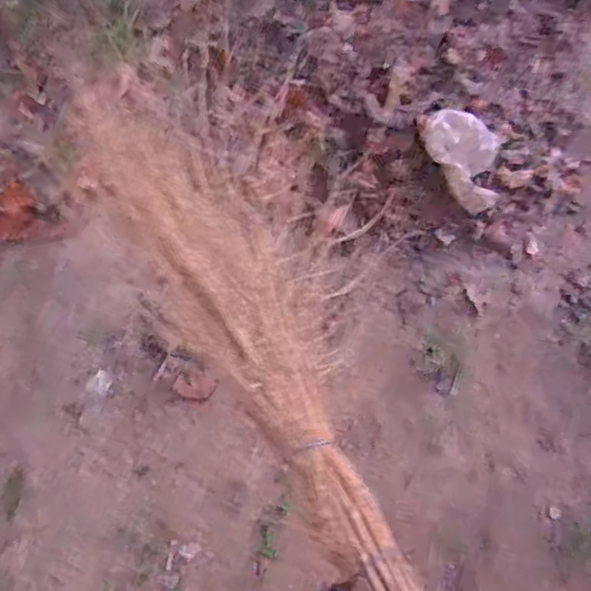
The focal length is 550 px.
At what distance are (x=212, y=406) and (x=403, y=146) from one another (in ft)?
2.669

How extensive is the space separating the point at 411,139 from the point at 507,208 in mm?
326

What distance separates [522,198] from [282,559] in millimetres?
1094

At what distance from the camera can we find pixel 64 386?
4.059ft

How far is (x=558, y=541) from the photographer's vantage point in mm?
1195

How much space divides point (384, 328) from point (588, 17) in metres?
1.342

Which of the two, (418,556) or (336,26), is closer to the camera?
(418,556)

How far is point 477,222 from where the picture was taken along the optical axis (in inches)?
57.15

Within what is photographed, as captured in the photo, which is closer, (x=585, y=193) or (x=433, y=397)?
(x=433, y=397)

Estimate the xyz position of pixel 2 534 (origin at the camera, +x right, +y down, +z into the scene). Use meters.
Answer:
(-0.595, 0.486, 1.128)

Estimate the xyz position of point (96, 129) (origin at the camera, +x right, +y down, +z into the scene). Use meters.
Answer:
(-0.530, -0.444, 1.480)

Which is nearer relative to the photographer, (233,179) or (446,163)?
(233,179)

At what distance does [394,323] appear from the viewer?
1375 mm

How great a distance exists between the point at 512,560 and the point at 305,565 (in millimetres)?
449

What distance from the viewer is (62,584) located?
3.574ft

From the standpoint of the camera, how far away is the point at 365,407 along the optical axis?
1.314m

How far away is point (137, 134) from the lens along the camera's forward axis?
1.479 m

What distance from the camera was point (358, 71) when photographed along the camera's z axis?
1477 mm

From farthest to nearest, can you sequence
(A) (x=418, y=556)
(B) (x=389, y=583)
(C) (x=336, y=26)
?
(C) (x=336, y=26) > (A) (x=418, y=556) > (B) (x=389, y=583)

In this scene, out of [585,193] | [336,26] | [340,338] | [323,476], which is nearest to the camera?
[323,476]

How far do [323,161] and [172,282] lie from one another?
472 millimetres

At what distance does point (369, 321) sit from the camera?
1378 mm

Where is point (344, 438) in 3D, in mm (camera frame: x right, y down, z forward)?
(116, 339, 1311)
